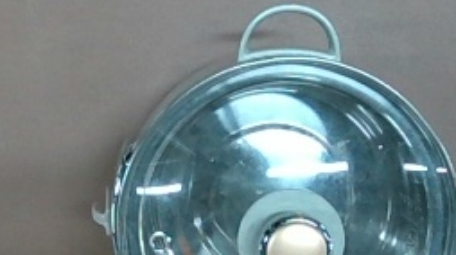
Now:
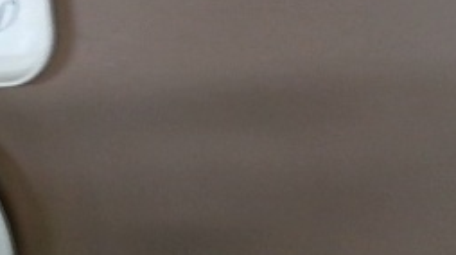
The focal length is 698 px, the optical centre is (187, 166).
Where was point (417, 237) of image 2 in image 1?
out of view
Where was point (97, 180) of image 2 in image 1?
out of view
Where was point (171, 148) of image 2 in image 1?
out of view
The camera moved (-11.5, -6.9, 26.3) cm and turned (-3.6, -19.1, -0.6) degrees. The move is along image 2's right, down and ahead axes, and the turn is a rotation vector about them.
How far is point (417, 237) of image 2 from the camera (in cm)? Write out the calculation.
In image 1: out of view, so can't triangulate
Depth by eye ≈ 38.6 cm
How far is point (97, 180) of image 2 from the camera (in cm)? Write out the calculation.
In image 1: out of view, so can't triangulate
Depth by eye ≈ 44.9 cm
